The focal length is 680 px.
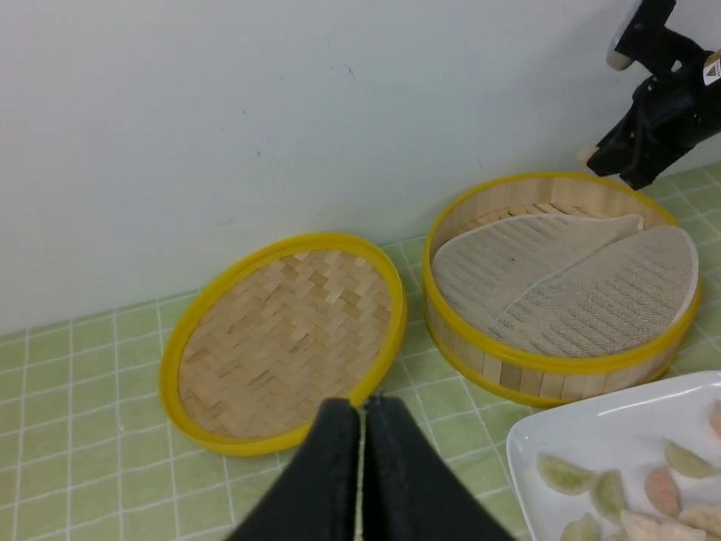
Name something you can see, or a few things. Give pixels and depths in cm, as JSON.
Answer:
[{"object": "held dumpling", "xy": [586, 153], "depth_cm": 64.8}]

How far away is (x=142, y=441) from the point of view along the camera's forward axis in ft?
2.10

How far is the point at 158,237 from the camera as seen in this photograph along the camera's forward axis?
705mm

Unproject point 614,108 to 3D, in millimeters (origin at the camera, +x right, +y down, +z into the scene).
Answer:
(271, -173, 734)

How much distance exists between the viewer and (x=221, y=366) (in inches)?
26.78

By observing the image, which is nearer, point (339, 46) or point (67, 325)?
point (339, 46)

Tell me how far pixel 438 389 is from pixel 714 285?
0.32 meters

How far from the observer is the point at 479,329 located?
636mm

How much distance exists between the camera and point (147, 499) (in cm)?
60.0

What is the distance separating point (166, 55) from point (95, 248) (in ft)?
0.75

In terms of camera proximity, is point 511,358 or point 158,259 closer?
point 511,358

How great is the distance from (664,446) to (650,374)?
6.8 cm

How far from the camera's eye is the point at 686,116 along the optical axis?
1.827 ft

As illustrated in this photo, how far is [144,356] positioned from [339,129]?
31.1 centimetres

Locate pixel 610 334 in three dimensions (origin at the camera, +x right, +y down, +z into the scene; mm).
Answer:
(225, 58, 617)

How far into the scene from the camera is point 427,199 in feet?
2.50

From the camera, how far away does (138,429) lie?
64.9 cm

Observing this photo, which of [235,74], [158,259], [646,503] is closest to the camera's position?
[646,503]
